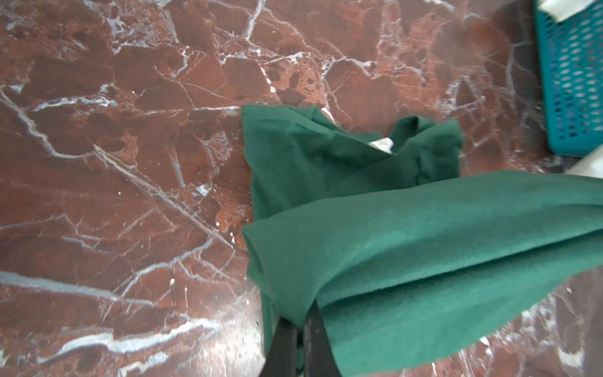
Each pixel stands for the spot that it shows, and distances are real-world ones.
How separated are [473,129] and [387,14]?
0.636 feet

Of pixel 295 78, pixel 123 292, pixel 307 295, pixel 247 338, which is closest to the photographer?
pixel 307 295

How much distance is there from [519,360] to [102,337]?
49.3cm

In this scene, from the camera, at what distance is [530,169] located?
33.8 centimetres

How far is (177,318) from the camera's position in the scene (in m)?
0.184

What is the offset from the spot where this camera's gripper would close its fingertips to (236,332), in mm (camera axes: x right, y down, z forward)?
(-59, 75, 102)

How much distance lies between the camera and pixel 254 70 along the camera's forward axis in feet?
0.735

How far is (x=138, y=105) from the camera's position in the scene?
191 mm

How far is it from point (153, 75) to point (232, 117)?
77 mm

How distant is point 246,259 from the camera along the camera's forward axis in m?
0.204

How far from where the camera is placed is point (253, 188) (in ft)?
0.675

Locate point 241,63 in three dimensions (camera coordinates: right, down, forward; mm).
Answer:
(-62, -120, 221)

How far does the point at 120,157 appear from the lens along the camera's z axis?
0.601ft

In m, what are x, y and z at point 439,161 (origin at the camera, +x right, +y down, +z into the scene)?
(0.167, -0.029, 0.255)

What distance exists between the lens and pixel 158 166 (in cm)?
19.1

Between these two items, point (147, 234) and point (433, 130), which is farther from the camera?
point (433, 130)

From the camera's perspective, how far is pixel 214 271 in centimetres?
19.6

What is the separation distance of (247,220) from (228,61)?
15.2 cm

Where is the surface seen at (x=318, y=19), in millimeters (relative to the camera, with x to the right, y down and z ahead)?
(22, -186, 252)

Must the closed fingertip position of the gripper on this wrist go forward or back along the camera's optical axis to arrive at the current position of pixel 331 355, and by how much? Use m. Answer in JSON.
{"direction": "back", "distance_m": 0.032}

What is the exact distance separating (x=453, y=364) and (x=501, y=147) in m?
0.294

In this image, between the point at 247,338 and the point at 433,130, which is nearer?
the point at 247,338

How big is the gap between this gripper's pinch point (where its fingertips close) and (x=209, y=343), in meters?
0.148

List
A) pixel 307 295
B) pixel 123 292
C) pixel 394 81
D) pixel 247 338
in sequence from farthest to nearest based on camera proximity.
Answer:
pixel 394 81, pixel 247 338, pixel 123 292, pixel 307 295

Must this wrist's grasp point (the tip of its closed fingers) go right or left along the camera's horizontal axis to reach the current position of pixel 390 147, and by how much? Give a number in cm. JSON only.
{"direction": "right", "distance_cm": 10.1}

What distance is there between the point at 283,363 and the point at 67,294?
0.209 meters

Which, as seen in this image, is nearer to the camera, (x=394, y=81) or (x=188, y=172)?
(x=188, y=172)
